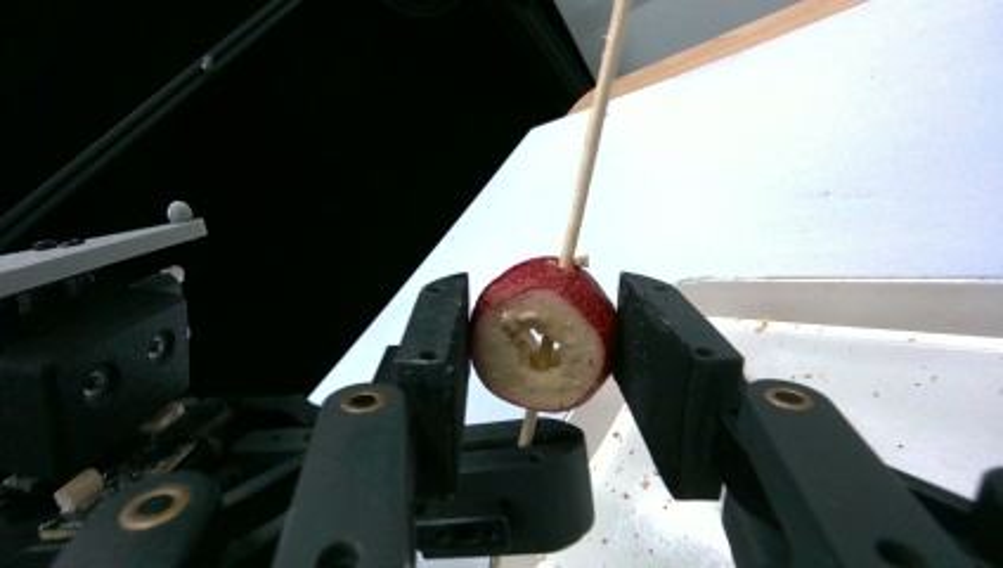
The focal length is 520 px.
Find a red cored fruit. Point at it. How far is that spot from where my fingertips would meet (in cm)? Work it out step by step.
Where the fingertips would meet: pixel (541, 313), depth ≈ 11.2 cm
Red cored fruit: pixel (545, 304), depth ≈ 8.5 cm
Ahead = object depth − fingertip depth = 8.5 − 11.2 = -2.7 cm
Right of the fingertips ≈ -0.1 cm
Down from the fingertips ≈ -0.3 cm
Distance = √(ahead² + right² + down²) = √((-2.7)² + (-0.1)² + (-0.3)²) = 2.7 cm
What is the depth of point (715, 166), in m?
0.30
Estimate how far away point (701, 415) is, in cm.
7.2
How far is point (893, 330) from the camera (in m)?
0.16
